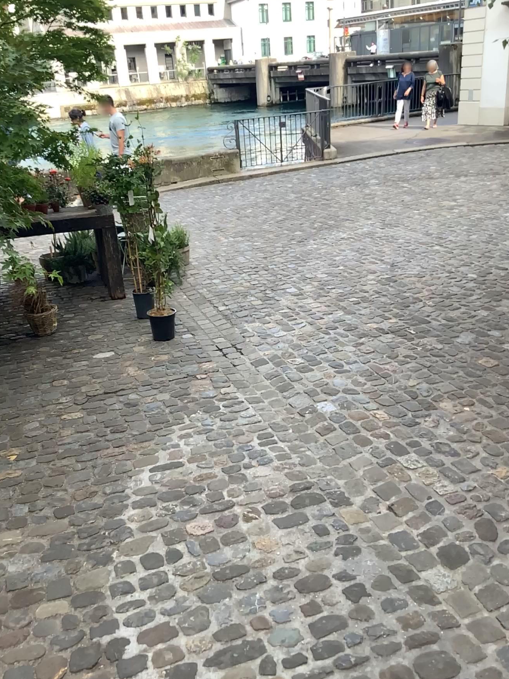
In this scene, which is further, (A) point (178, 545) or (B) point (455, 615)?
(A) point (178, 545)

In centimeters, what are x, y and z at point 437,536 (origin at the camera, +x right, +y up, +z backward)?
(65, -71, -226)

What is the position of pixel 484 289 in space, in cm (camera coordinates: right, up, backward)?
(176, 38, -478)

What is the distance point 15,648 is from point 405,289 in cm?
383

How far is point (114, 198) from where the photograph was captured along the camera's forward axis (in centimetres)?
455

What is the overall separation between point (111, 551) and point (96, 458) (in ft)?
2.29

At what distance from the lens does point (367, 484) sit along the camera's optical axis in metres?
2.58

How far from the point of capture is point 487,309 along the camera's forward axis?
439 cm

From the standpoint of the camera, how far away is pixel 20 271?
2.71 m

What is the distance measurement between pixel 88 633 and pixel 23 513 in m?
0.75

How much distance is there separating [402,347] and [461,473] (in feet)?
4.56

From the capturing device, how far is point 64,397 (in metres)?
3.57

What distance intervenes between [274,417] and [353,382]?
0.57 m

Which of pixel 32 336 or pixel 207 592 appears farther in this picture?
pixel 32 336

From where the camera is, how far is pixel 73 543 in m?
2.34

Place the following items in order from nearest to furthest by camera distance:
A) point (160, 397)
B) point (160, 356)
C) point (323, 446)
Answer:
point (323, 446), point (160, 397), point (160, 356)

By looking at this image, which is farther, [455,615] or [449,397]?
[449,397]

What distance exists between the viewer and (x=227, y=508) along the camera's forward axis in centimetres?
249

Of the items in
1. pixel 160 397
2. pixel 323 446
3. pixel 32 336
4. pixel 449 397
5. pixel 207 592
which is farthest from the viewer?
pixel 32 336

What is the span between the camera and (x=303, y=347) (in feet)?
13.2

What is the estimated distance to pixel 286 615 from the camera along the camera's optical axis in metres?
1.96

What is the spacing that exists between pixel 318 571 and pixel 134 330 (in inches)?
113

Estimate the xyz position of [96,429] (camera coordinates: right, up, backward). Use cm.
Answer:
(-81, -46, -319)
